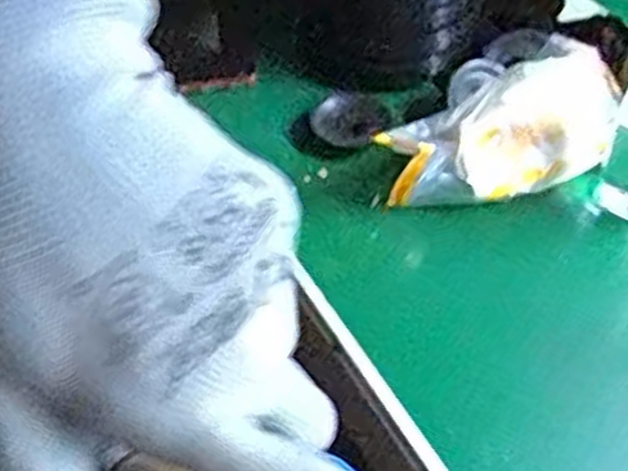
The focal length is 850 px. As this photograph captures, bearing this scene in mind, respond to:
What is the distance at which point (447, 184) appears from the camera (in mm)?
614

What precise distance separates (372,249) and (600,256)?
0.156 m

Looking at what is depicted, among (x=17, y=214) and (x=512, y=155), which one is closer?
(x=17, y=214)

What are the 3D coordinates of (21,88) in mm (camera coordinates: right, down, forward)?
(-64, -32, 187)

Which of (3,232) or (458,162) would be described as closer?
(3,232)

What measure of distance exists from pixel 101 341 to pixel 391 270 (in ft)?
1.483

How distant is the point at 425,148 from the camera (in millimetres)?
595

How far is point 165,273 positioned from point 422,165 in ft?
1.413

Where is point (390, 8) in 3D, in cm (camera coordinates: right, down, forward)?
(5.8, -17.8, 71.8)

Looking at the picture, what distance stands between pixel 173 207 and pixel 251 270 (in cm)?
2.3

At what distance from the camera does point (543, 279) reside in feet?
2.019

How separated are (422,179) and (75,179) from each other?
451 mm

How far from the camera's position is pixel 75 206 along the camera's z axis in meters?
0.188

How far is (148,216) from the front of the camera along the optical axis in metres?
0.193

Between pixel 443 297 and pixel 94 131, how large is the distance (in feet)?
1.475

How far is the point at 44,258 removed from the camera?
0.609ft

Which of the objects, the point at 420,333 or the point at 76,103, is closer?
the point at 76,103

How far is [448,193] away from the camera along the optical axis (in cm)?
61.9

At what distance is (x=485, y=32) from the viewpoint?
2.302ft

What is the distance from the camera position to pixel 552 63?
2.165 feet

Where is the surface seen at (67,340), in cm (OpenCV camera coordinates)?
(-5.6, 2.3, 18.7)
